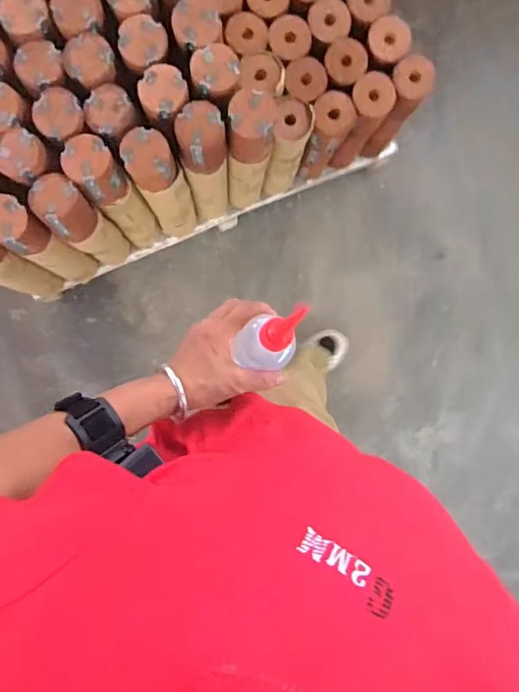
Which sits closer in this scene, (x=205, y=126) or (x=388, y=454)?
(x=205, y=126)

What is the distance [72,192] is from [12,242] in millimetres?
129

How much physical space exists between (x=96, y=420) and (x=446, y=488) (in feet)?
4.144

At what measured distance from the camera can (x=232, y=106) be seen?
82.2 cm

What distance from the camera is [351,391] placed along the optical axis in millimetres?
1372

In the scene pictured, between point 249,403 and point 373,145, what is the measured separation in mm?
894

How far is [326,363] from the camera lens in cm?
125.8

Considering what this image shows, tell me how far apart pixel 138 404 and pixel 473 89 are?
1.351 metres

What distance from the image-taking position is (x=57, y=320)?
52.74 inches

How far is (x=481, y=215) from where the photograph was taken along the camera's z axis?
1.431 m

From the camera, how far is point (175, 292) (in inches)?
53.67

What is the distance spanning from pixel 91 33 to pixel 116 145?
18.4 cm

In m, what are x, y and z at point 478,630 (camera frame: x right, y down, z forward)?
(0.113, 0.146, 0.260)

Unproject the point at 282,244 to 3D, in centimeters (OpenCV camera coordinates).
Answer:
(6.3, -27.7, 139.1)

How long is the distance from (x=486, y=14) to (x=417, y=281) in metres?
0.822

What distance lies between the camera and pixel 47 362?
1.347 metres

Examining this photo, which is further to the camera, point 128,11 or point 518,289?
point 518,289

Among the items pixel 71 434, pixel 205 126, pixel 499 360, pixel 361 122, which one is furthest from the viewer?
pixel 499 360

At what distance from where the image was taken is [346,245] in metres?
1.365

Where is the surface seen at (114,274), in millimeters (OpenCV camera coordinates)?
(-383, -189, 1336)

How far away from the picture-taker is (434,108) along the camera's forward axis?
4.571 feet

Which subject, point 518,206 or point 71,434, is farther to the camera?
point 518,206

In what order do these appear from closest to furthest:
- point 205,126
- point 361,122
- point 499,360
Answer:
point 205,126
point 361,122
point 499,360
